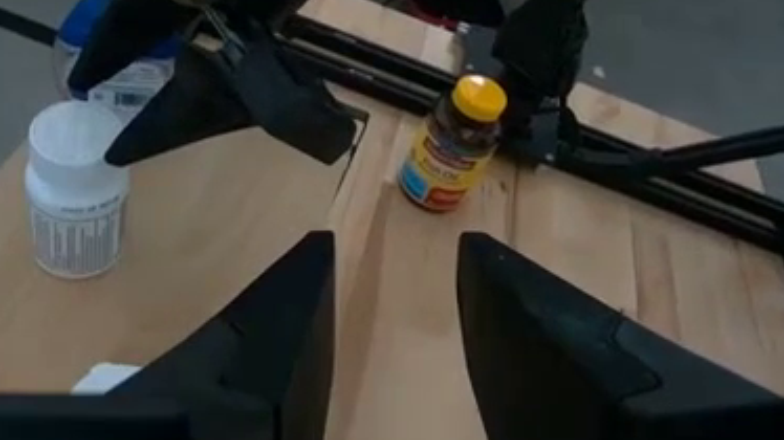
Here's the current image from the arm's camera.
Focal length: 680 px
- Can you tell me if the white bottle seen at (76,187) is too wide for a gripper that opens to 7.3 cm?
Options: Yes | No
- No
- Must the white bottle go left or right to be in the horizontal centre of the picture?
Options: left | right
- right
